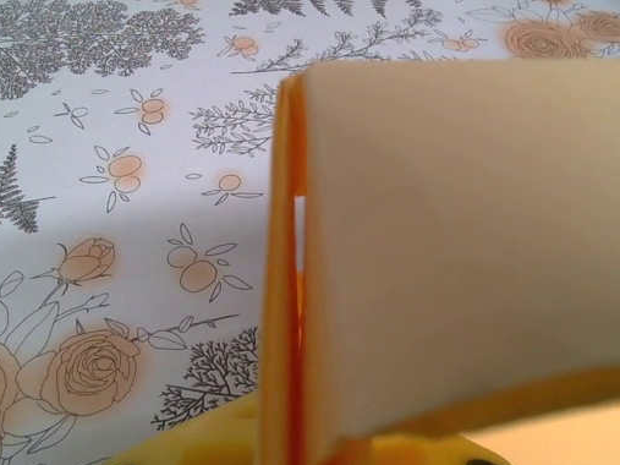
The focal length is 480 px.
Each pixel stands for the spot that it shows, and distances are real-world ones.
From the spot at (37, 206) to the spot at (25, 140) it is 39 mm.
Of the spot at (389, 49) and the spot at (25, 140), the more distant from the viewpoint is the spot at (389, 49).
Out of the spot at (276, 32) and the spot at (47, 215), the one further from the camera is the spot at (276, 32).
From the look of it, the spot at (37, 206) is 172 mm from the camera.
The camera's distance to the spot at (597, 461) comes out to 126 mm.
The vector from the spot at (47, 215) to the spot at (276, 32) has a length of 146 mm.
